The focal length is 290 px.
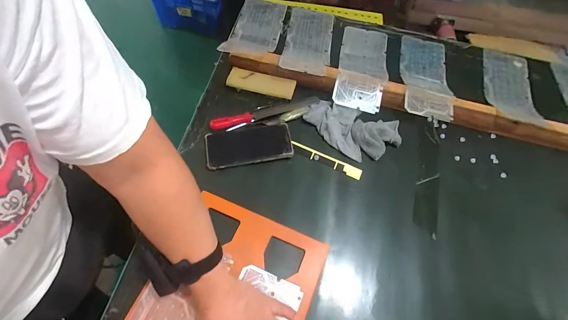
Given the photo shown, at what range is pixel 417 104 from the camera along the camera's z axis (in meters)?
0.59

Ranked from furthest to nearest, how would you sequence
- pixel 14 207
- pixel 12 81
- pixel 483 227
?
pixel 483 227, pixel 14 207, pixel 12 81

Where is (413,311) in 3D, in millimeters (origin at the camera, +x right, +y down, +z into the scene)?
(220, 258, 491)

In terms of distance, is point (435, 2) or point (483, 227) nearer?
point (483, 227)

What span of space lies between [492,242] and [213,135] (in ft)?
1.77

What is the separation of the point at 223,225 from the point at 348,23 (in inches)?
23.40

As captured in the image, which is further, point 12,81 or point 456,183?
point 456,183

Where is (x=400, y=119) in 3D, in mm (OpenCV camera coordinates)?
(241, -84, 597)

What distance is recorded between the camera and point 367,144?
567 mm

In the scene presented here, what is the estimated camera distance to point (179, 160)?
0.32 m

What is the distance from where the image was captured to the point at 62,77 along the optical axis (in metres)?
0.19

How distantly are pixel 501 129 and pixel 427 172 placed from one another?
0.20 metres

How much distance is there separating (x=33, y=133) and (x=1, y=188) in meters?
0.05

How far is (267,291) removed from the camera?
0.44 metres

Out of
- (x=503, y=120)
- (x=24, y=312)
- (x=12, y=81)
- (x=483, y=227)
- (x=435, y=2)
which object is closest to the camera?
(x=12, y=81)

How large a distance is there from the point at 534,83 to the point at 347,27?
0.46m

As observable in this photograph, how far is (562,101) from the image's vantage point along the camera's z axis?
673 mm

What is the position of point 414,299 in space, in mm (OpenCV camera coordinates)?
(224, 240, 495)

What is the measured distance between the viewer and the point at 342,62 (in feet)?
2.17

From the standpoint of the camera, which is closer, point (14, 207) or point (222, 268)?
point (14, 207)

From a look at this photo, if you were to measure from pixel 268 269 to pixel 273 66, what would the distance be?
0.41 metres

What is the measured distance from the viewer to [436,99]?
60.4cm

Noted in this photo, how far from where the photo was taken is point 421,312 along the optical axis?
49.2 cm
